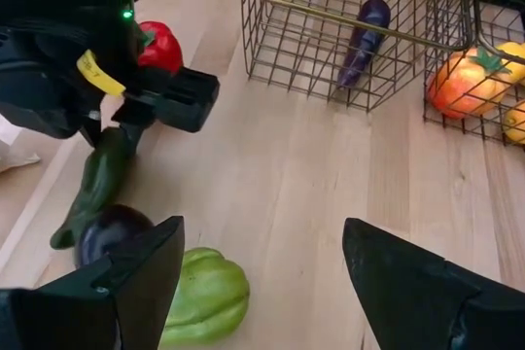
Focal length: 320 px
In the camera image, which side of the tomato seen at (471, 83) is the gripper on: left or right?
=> Left.
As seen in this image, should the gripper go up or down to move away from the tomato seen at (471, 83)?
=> Down.
